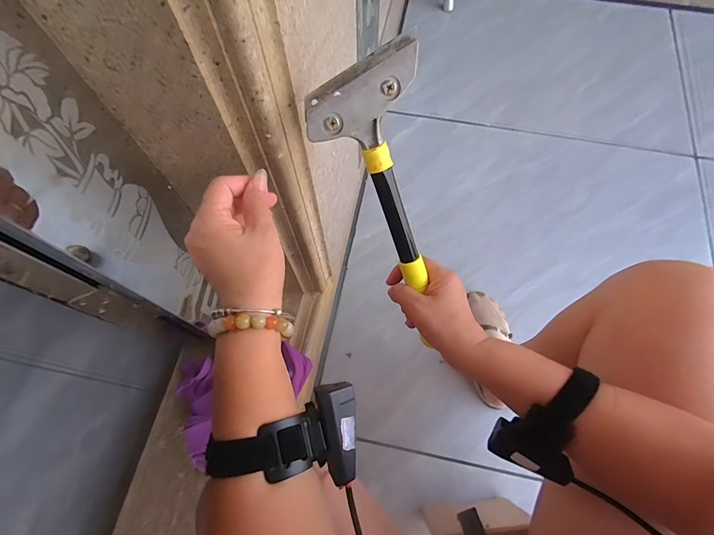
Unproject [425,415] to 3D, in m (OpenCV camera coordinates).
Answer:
(0.138, 0.298, 0.715)

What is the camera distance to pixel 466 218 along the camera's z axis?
2.832 feet

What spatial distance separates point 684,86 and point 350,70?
1.123 m

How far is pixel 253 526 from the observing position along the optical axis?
0.206 metres

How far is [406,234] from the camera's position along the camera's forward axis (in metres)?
0.341

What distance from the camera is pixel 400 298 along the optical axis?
35.3 cm

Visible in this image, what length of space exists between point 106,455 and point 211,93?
0.720m

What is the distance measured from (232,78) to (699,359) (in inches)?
16.59

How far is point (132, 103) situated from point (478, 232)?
733mm

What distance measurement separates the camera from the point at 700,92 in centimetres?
93.5

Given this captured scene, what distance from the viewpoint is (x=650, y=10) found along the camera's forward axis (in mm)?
1029

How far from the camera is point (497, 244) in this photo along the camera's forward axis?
83.7 cm

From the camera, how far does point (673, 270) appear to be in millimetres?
329

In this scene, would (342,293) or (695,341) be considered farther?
(342,293)

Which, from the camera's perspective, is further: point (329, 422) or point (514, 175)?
point (514, 175)

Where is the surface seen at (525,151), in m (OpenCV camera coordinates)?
(0.412, -0.283, 0.891)

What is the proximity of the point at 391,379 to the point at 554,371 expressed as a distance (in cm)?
46.4

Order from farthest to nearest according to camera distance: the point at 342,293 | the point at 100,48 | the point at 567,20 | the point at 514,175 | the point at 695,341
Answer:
1. the point at 567,20
2. the point at 514,175
3. the point at 342,293
4. the point at 695,341
5. the point at 100,48

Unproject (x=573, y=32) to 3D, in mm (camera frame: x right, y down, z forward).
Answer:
(570, -616, 964)

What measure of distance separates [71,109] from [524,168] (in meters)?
0.873

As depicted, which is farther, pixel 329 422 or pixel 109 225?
pixel 109 225

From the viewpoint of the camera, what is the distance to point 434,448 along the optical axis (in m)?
0.690

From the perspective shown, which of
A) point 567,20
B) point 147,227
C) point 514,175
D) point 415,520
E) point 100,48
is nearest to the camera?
point 100,48
